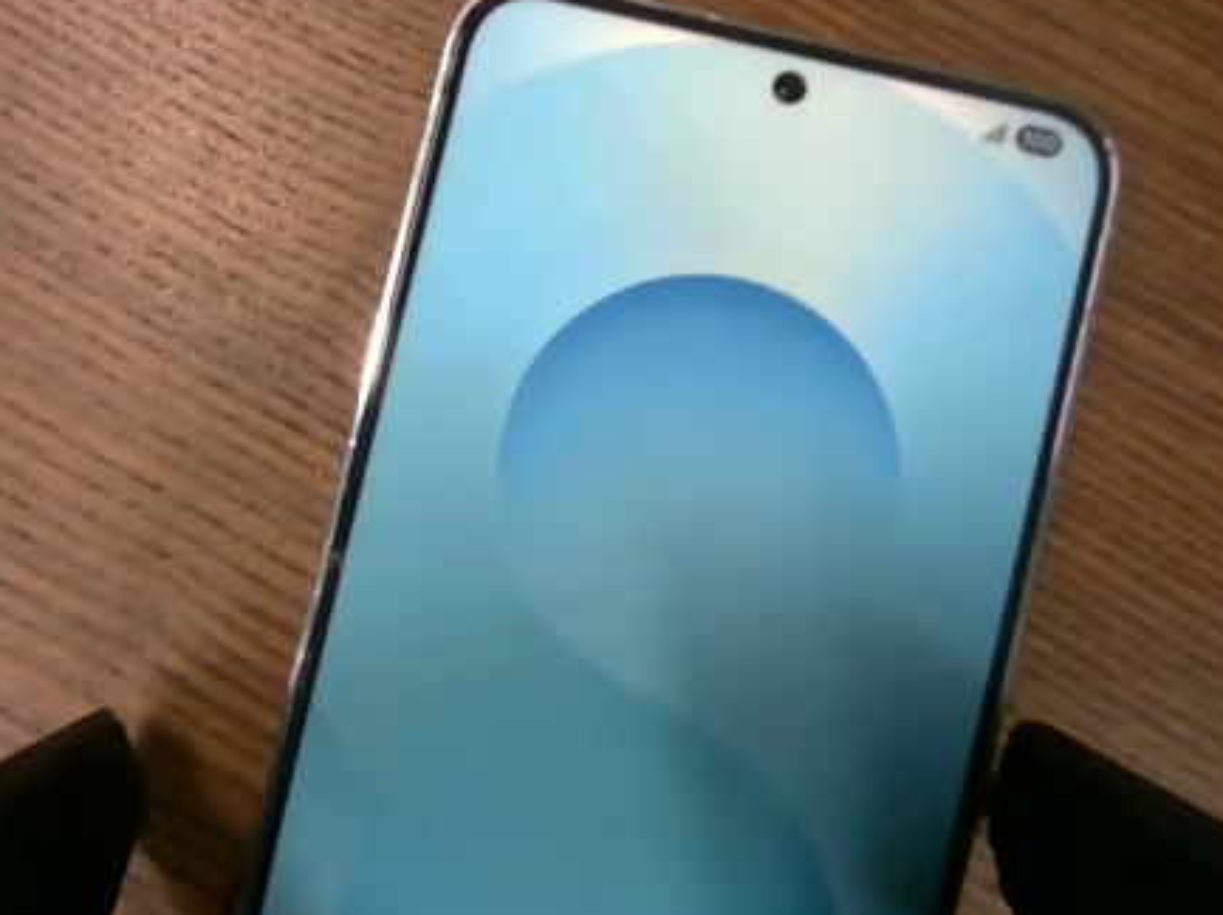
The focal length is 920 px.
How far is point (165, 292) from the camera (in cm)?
10.2
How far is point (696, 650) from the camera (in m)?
0.098
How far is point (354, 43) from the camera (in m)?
0.103
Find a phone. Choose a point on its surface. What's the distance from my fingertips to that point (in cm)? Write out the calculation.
Where the fingertips would meet: pixel (571, 769), depth ~ 9.5 cm
Phone: pixel (727, 354), depth ~ 9.9 cm
Ahead = object depth - fingertip depth = 9.9 - 9.5 = 0.4 cm
Right of the fingertips ~ 1.7 cm
Down from the fingertips ~ -4.4 cm
Total distance = sqrt(ahead**2 + right**2 + down**2) = sqrt(0.4**2 + 1.7**2 + (-4.4)**2) = 4.7 cm
